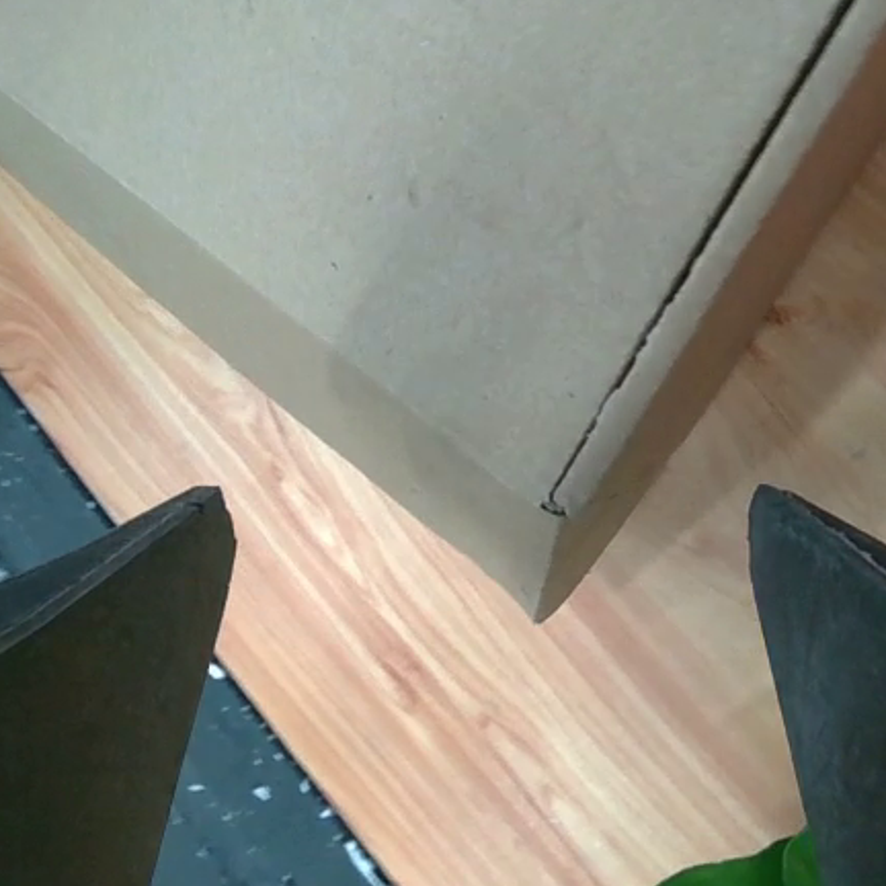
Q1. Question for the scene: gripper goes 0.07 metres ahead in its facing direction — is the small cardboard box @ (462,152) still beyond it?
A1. no

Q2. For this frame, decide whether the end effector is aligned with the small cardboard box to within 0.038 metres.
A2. no

